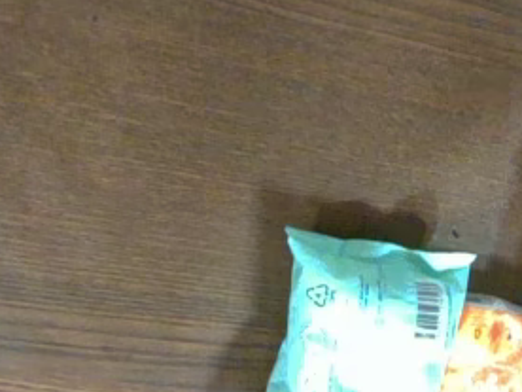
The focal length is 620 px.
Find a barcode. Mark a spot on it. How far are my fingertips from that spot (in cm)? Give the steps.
Where the fingertips would meet: at (262, 359), depth ~ 9.5 cm
Barcode: at (428, 292), depth ~ 25.3 cm
Forward = object depth - fingertip depth = 25.3 - 9.5 = 15.8 cm
Right of the fingertips ~ 6.7 cm
Down from the fingertips ~ 2.8 cm
Distance = sqrt(forward**2 + right**2 + down**2) = sqrt(15.8**2 + 6.7**2 + 2.8**2) = 17.4 cm
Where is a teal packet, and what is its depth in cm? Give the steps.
Pixel: (377, 290)
Edges: (280, 352), (440, 382)
Apparent span = sqrt((440 - 280)**2 + (382 - 352)**2) = 163 px
Physical span ~ 6.8 cm
Distance from the camera = focal length * physical span / apparent span = 620 * 6.8 / 163 = 25.9 cm
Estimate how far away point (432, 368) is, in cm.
25.2
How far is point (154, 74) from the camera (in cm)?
26.2
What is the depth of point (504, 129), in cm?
28.3
